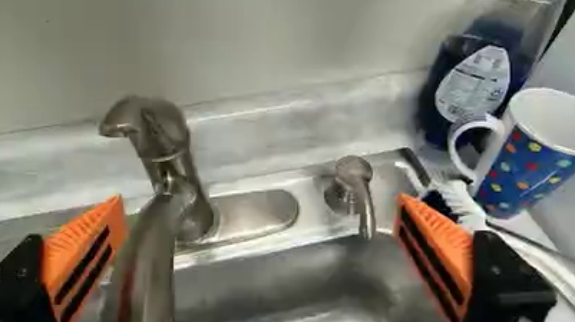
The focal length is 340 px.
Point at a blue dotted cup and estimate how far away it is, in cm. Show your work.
Position in the image: (551, 132)
Edge pixels: (509, 104), (558, 187)
Size in pixels = √((558 - 509)² + (187 - 104)²) = 96 px
Actual size ≈ 9.7 cm
Distance = focal length × actual size / size in pixels = 340 × 9.7 / 96 = 34.4 cm
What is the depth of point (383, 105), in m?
0.452
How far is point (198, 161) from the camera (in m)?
0.449
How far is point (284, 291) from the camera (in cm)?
45.6
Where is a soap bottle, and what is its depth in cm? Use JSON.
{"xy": [499, 35], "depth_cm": 32.7}
